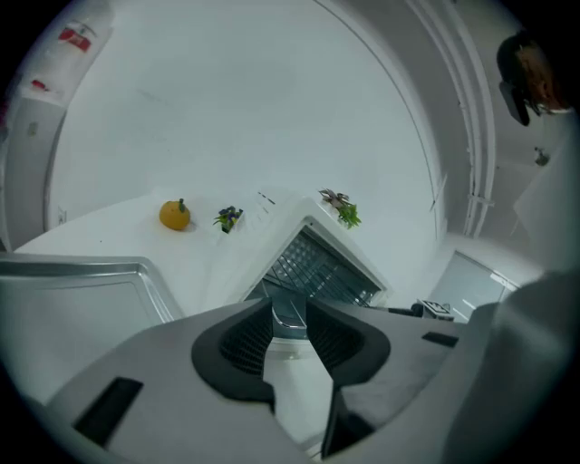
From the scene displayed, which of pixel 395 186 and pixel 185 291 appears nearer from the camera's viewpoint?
pixel 185 291

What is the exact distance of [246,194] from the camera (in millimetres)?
486

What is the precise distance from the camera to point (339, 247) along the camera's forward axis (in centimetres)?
18.4

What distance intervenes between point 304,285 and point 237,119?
0.661 m

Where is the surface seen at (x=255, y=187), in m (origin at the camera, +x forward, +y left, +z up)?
(0.488, 0.125, 0.166)

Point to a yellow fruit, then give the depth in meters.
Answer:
(175, 216), 0.333 meters

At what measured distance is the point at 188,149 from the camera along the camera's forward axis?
365 mm

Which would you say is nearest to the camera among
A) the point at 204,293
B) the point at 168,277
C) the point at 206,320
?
the point at 206,320

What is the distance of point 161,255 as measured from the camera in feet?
0.789

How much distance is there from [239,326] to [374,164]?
34.37 inches

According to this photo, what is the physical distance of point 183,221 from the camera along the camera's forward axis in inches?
14.07

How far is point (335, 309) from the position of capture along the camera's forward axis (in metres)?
0.083

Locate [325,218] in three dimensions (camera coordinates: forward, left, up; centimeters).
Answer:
(15.2, -4.2, 1.4)

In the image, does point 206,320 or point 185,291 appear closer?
point 206,320

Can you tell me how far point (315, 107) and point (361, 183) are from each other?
1.400ft

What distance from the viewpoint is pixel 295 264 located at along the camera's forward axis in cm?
48.7

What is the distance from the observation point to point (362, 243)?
793 mm

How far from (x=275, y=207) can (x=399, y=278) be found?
161.6 centimetres
